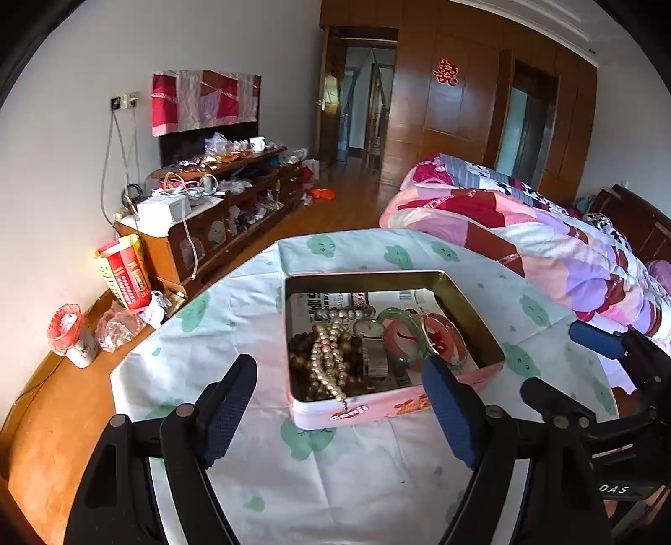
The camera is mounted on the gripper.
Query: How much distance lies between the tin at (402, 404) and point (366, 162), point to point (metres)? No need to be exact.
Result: About 4.46 metres apart.
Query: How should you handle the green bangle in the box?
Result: Grip it gently and avoid dropping it.
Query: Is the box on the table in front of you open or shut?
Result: The box is open, with its contents showing.
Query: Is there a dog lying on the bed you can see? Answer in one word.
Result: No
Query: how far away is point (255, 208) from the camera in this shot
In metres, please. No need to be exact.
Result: 1.57 metres from the camera.
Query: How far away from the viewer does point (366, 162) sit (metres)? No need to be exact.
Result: Its depth is about 4.00 metres.
